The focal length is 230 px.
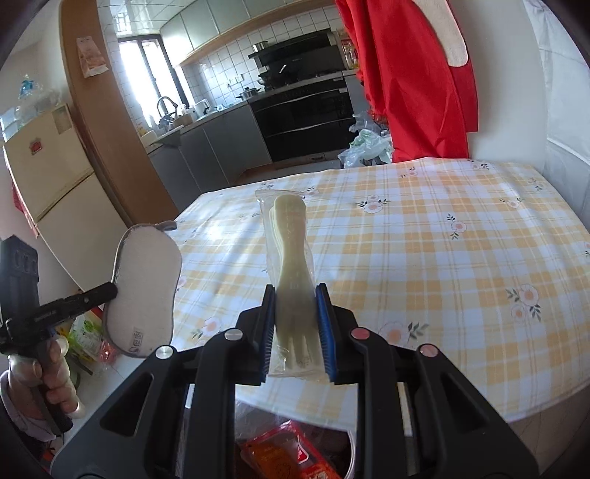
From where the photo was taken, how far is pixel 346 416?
0.175m

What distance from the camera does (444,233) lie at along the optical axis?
0.319 meters

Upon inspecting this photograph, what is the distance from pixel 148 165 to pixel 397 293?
1454 mm

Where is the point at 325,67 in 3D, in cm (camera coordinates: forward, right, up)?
(178.9, 29.4, 167.9)

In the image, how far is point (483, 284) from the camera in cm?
22.4

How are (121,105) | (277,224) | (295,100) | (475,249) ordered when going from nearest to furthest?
(277,224) < (475,249) < (121,105) < (295,100)

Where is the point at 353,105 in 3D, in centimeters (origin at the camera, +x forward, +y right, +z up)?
(161.2, 47.8, 107.8)

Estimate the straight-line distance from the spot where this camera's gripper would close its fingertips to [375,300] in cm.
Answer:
18.8

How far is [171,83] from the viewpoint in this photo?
2.020m

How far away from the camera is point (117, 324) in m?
0.173

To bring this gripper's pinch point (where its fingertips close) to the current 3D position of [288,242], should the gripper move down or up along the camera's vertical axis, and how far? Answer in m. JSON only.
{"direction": "up", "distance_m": 0.033}

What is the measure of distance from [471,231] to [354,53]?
1.857 metres

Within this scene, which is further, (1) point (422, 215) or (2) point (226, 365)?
(1) point (422, 215)

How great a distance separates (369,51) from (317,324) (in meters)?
0.583

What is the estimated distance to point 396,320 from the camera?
0.802ft

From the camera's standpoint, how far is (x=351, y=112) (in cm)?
168.3

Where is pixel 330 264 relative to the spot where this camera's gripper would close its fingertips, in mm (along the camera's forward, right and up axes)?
(227, 54, -8)

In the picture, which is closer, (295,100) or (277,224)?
(277,224)

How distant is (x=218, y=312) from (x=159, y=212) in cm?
118.5

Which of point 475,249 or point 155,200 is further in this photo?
point 155,200

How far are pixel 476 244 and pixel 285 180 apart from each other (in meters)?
0.547

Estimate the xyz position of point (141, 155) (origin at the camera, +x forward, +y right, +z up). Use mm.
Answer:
(1091, -938, 493)

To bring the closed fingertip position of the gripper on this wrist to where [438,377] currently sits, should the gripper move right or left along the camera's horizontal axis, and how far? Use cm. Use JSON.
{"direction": "right", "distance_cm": 4.4}

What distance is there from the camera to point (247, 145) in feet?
6.999

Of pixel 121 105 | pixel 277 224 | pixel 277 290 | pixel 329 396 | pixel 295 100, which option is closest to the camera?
pixel 277 290

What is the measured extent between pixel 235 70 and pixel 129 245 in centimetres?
277.9

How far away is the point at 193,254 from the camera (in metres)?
0.514
